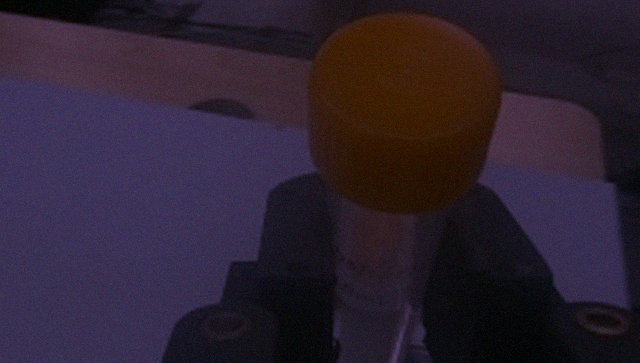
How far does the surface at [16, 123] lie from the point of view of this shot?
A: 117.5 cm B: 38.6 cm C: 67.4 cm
B

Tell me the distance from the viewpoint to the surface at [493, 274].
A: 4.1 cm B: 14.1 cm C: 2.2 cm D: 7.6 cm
D

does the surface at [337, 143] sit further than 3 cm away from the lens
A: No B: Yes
B

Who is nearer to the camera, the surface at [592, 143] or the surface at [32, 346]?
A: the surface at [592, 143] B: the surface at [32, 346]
B

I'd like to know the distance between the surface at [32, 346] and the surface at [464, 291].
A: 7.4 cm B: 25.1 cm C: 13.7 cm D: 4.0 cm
B

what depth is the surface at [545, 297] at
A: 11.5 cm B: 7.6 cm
B

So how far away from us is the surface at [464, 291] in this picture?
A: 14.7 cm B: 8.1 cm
B

